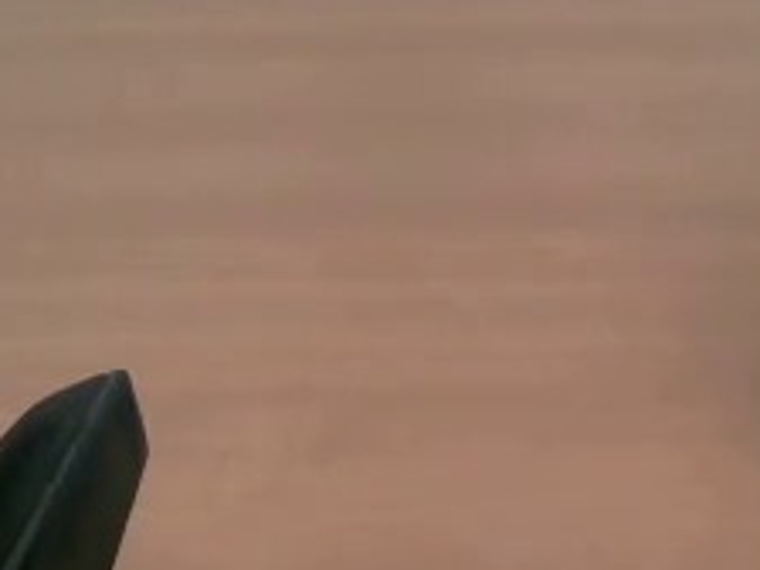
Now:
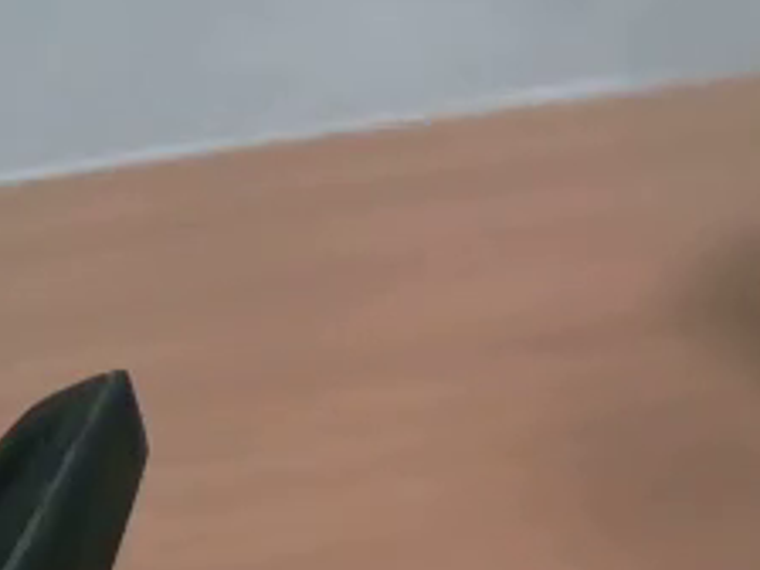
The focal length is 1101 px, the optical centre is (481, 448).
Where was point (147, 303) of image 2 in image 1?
[320, 115]
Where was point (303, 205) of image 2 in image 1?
[496, 40]
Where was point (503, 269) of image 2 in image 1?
[701, 133]
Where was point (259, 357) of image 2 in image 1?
[427, 185]
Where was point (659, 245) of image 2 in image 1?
out of view
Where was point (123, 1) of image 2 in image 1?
out of view
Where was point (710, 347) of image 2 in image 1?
out of view
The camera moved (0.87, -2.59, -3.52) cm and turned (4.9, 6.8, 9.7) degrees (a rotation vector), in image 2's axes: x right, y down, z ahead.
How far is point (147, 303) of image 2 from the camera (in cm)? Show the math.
Same point in image 1: (320, 115)
Lens distortion: small
Corrected for the turn = (320, 115) rotated by (-4.9, -6.8, -9.7) degrees = (142, 250)
Shift in y = 250 - 303 = -53 px
Pixels from centre = 250 - 448 = -198 px
Depth = (focal length * move down - pixels from centre * move ahead) / shift = (1101 * (-2.59) - (-198) * (-3.52)) / (-53) = (-2851.59 - 696.96) / (-53) = -3548.55 / (-53) = 67.0 cm
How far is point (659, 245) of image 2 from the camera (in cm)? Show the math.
Same point in image 1: out of view, so can't triangulate
Depth by eye ~ 67.2 cm
